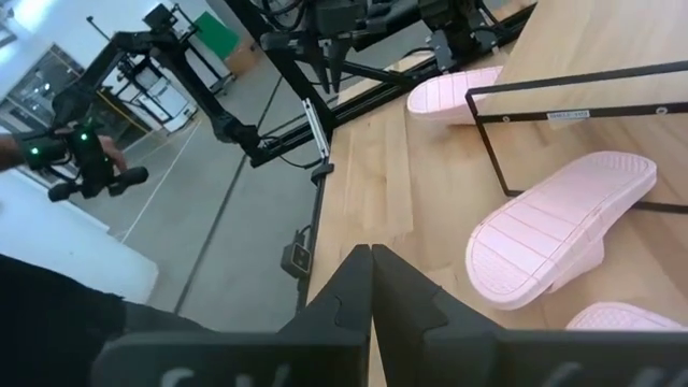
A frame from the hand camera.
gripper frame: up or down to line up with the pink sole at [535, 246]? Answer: down
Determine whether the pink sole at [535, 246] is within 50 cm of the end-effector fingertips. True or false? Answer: true
